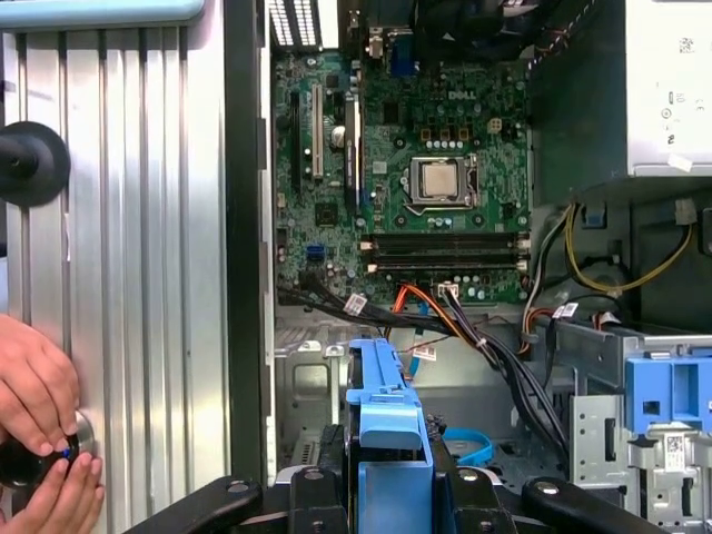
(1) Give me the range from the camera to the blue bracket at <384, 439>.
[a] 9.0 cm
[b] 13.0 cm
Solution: b
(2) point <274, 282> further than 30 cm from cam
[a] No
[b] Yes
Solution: b
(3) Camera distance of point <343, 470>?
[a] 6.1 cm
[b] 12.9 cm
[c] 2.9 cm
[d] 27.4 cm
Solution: b
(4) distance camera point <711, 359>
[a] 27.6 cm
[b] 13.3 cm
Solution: a
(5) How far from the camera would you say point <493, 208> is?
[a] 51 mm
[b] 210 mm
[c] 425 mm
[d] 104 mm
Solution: c
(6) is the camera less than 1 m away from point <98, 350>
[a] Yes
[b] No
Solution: a
